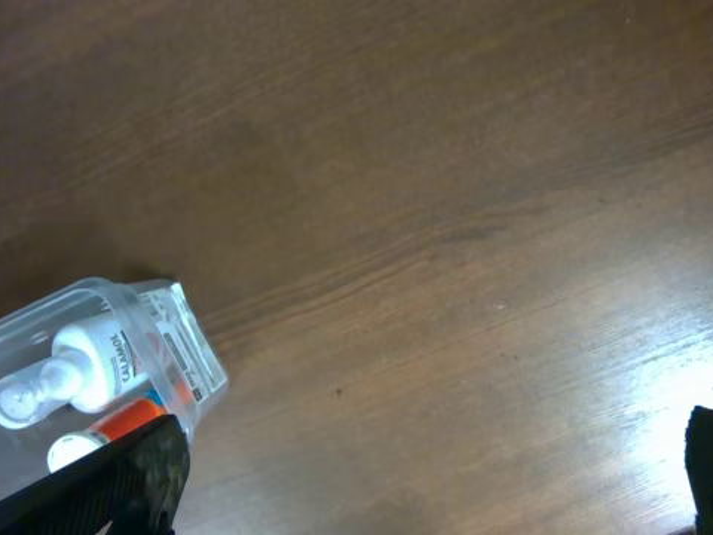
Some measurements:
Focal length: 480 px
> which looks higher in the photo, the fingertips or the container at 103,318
the container at 103,318
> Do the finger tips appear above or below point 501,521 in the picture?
above
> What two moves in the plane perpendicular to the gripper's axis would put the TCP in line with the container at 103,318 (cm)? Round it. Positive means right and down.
[-22, 10]
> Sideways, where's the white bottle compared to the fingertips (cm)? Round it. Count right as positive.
-21
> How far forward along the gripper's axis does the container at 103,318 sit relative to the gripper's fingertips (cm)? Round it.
21
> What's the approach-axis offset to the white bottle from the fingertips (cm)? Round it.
18
